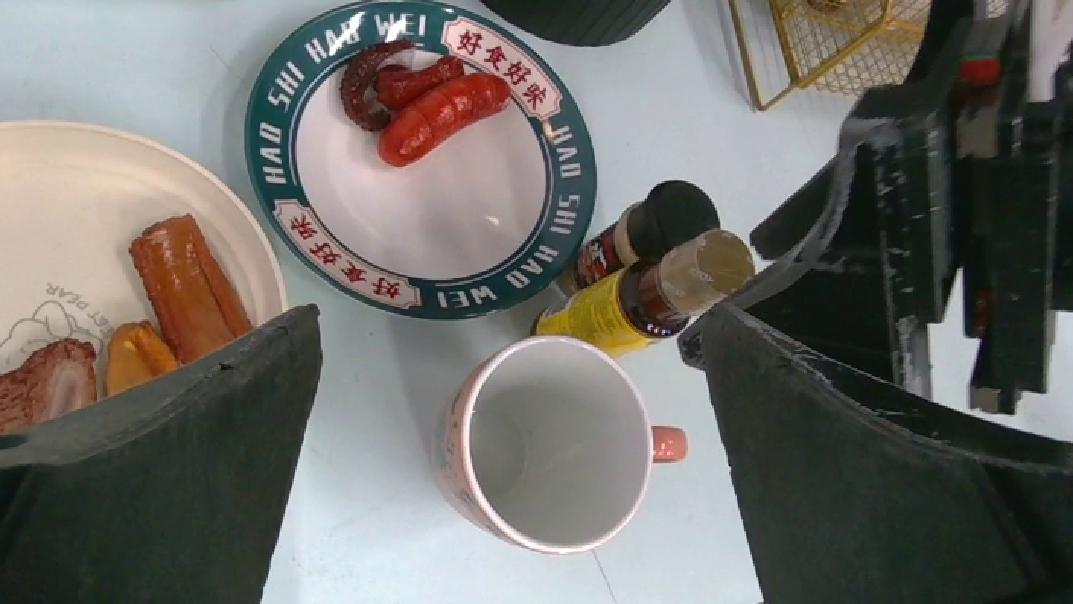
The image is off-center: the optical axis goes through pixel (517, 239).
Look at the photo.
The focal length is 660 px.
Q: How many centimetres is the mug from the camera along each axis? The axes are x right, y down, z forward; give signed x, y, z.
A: (1.7, 10.0, 31.8)
